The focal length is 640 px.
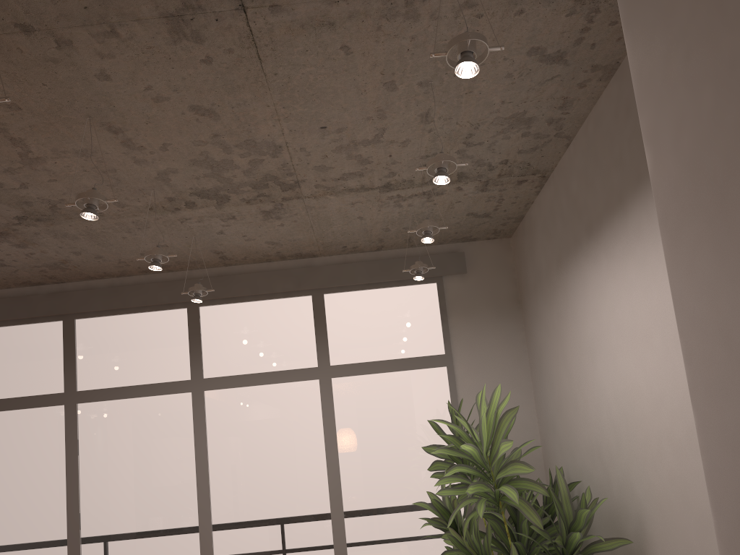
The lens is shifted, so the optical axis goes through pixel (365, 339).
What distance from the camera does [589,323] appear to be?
3598 mm

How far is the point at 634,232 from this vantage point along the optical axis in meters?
2.89

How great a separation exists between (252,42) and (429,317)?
300 cm

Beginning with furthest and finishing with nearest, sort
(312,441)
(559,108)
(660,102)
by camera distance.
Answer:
(312,441) → (559,108) → (660,102)

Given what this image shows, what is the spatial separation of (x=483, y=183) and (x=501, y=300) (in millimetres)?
1343

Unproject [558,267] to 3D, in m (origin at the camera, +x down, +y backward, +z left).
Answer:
(-0.46, -4.06, -1.23)

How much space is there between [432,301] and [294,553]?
7.35 ft

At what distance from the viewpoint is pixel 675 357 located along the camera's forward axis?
103 inches

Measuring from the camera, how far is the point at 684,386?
2.57 metres

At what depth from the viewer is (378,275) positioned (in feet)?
16.9

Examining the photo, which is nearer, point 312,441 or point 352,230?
point 352,230

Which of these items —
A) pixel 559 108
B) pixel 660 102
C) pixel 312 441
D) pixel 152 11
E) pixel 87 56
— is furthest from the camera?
pixel 312 441

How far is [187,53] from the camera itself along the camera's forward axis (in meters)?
2.48

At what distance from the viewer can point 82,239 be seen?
4324 mm

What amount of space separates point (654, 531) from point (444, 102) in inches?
88.9

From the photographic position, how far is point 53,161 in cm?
322

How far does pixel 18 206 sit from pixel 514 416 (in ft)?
10.0

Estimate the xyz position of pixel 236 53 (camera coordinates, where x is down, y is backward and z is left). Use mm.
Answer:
(-1124, -2504, 504)

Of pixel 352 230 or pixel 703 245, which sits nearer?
pixel 703 245

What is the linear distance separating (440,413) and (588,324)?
169 centimetres

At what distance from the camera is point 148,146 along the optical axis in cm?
316

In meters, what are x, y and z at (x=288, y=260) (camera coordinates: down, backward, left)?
(-0.65, -5.25, 0.63)

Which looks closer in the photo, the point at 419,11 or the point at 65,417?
the point at 419,11
